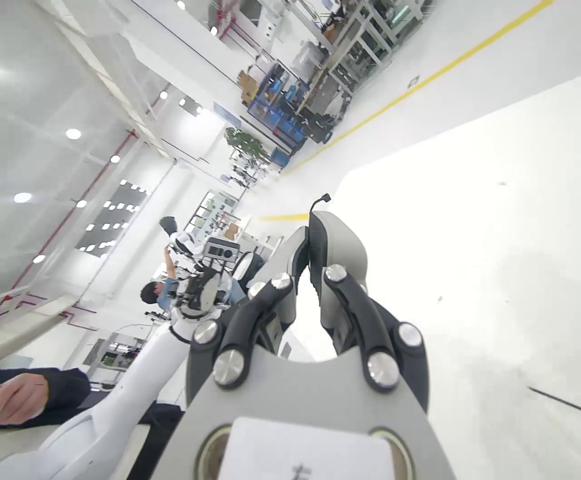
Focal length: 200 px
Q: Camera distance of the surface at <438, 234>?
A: Its depth is about 36 centimeters.
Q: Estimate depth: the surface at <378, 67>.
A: I'd estimate 345 centimeters.
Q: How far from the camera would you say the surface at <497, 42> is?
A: Somewhere near 148 centimeters.
